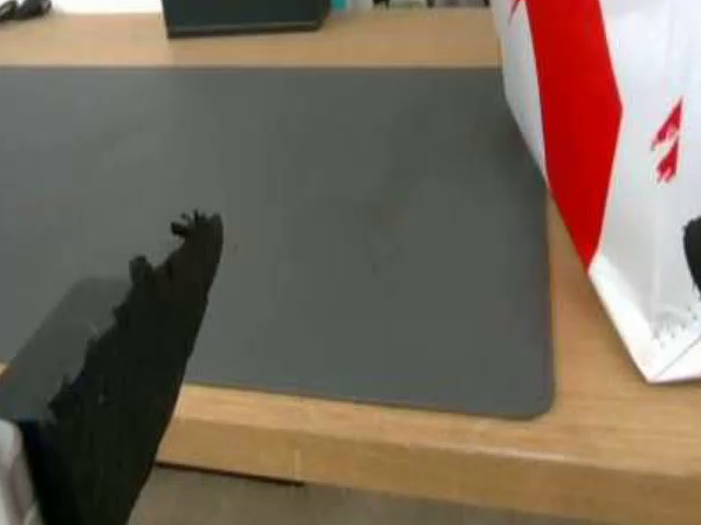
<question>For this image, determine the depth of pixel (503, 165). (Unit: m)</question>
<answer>0.408 m</answer>
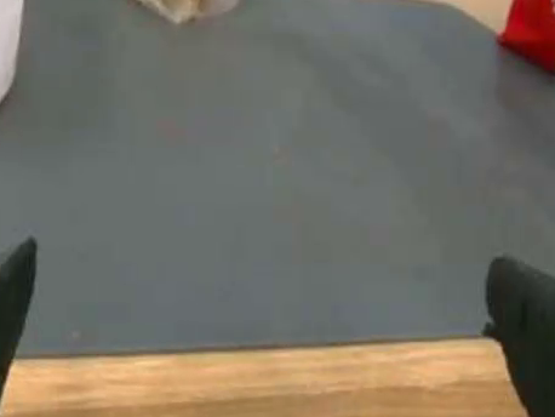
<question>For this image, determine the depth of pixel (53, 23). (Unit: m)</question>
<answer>0.350 m</answer>
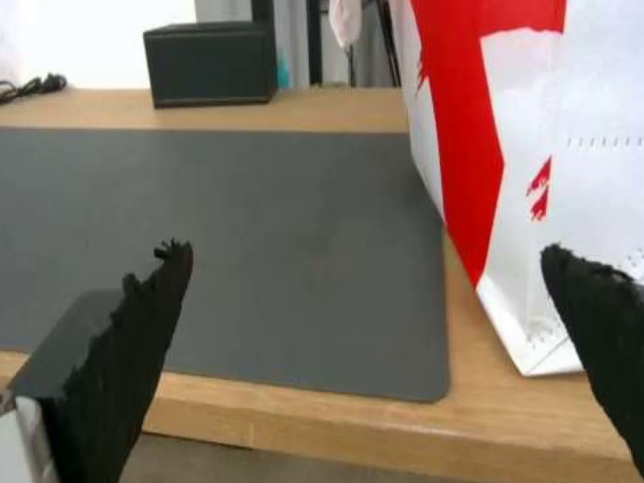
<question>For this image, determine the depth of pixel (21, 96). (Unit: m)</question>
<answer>0.880 m</answer>
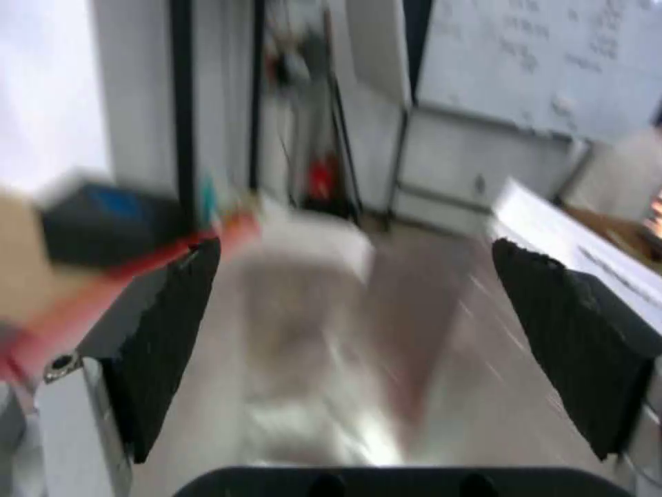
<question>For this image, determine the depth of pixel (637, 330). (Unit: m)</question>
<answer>0.077 m</answer>
